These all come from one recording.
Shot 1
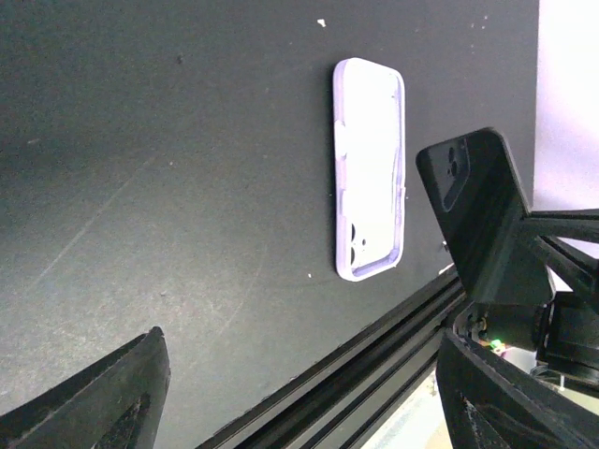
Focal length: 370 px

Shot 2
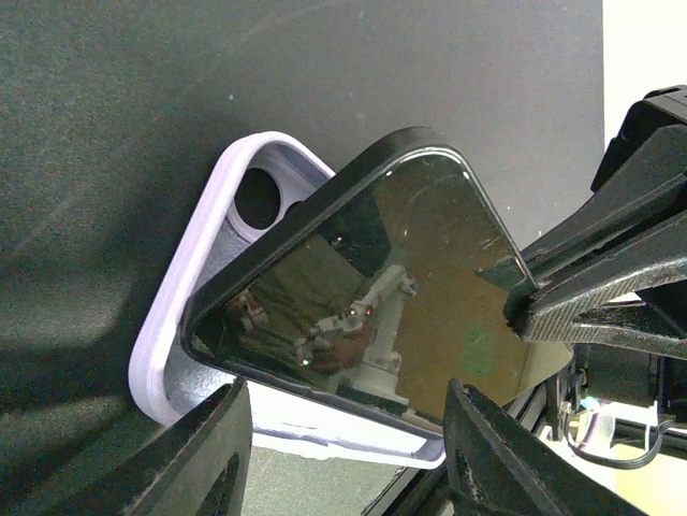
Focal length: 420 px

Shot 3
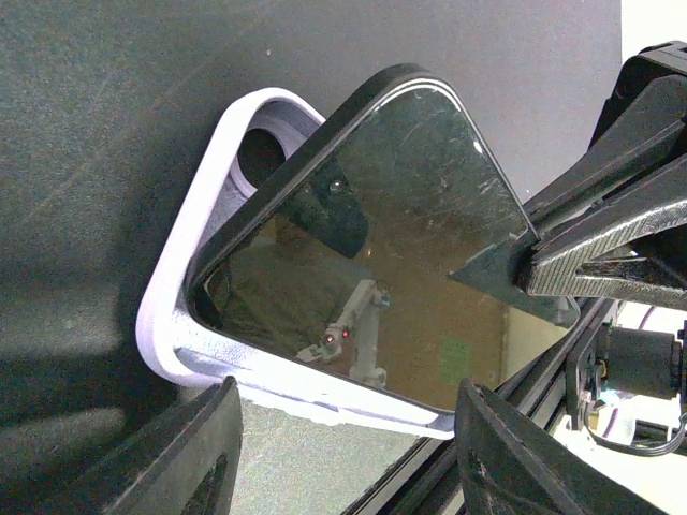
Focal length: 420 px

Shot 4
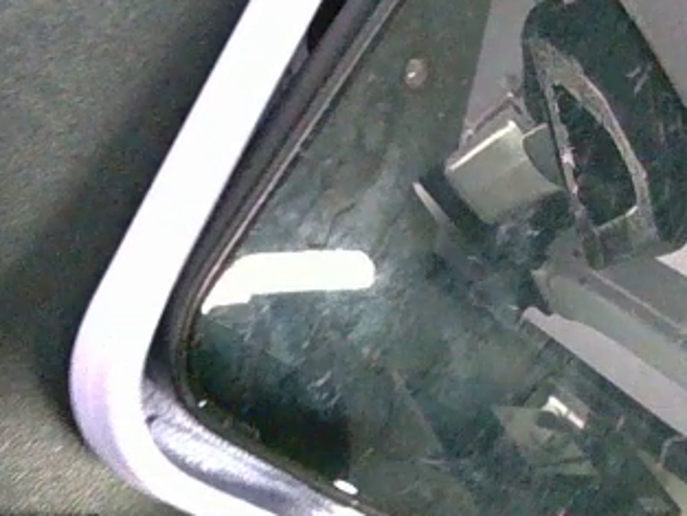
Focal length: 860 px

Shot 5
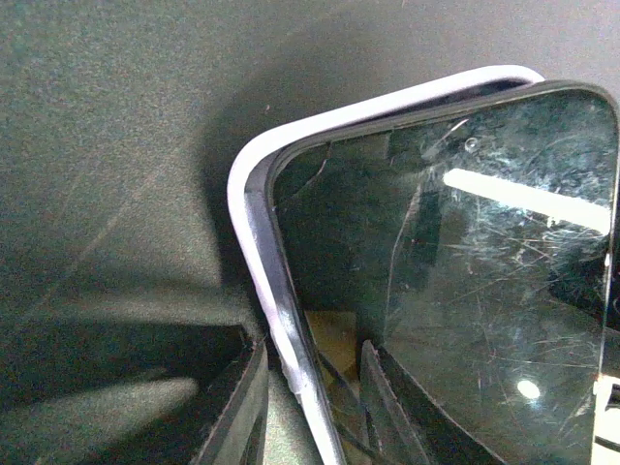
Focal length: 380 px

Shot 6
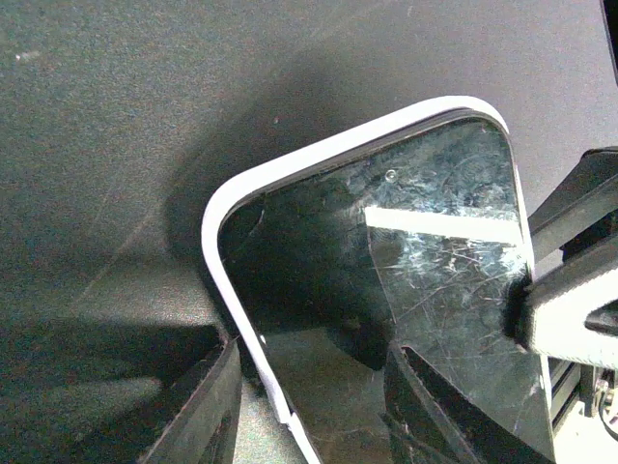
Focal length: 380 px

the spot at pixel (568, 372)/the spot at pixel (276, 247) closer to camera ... The spot at pixel (276, 247)
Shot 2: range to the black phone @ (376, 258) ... 0.09 metres
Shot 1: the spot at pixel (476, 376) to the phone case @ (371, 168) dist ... 0.21 metres
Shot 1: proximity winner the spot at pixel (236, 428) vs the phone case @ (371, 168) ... The spot at pixel (236, 428)
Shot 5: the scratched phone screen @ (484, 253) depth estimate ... 0.11 metres
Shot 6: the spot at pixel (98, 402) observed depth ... 0.08 metres
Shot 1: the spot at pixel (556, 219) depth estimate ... 0.25 metres
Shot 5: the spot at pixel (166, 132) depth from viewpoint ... 0.08 metres
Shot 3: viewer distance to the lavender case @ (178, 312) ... 0.09 metres
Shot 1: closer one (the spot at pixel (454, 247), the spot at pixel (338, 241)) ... The spot at pixel (338, 241)
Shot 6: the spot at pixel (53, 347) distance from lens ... 0.07 metres
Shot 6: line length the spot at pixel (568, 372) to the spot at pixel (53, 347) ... 0.35 metres
